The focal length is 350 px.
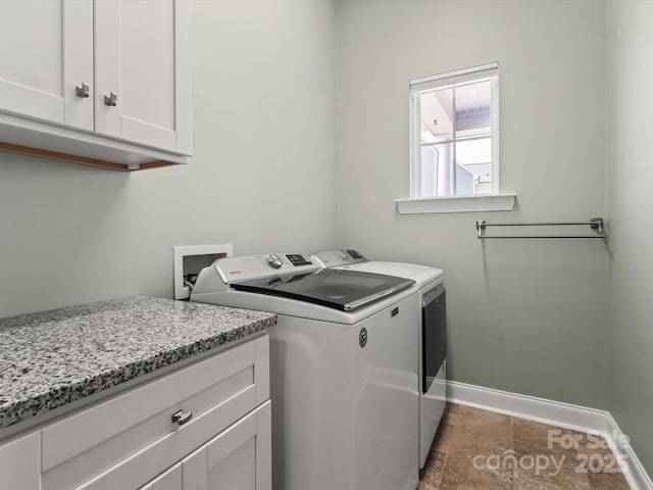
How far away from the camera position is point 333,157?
262cm

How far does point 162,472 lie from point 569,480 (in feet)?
6.03

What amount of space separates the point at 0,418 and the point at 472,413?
7.68ft

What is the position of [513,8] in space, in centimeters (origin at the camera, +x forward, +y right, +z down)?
(212, 112, -142)

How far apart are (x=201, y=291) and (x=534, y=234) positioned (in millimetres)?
1872

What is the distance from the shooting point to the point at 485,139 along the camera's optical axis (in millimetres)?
2285

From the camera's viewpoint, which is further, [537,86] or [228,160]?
[537,86]

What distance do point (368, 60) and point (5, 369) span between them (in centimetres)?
263

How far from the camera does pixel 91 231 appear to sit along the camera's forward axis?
1.17 m

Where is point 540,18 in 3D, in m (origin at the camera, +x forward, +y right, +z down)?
(2.06, 1.24, -1.31)

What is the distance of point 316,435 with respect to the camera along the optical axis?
1.10 metres

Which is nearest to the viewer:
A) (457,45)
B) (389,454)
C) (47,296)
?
(47,296)

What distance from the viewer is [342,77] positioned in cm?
267

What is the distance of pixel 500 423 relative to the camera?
2.09 metres

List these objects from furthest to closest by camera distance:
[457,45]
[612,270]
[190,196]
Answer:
[457,45] > [612,270] > [190,196]

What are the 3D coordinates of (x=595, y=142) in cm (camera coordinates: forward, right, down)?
(196, 149, -57)

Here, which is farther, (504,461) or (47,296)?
(504,461)

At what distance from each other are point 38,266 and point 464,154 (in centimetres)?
230

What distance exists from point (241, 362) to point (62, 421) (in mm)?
417

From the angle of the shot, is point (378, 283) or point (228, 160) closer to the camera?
point (378, 283)

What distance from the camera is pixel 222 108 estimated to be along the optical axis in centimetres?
165

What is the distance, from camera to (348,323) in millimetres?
1027

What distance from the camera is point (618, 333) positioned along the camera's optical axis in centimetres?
179
